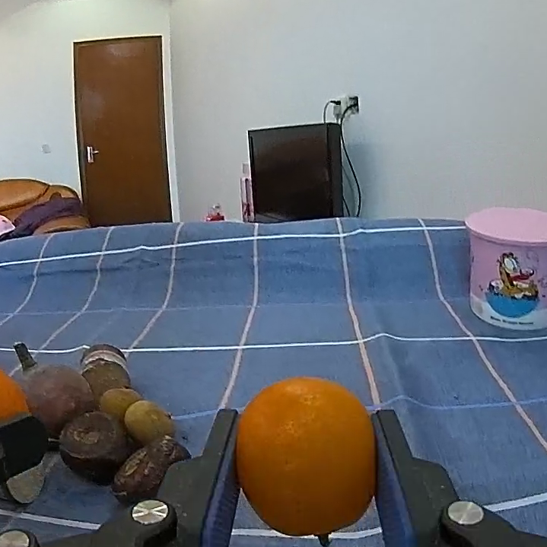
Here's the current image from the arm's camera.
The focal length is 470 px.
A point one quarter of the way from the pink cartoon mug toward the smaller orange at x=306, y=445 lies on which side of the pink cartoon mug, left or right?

left

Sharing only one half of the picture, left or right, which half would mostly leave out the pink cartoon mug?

left

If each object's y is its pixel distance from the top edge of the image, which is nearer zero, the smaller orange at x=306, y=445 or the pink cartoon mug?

the pink cartoon mug

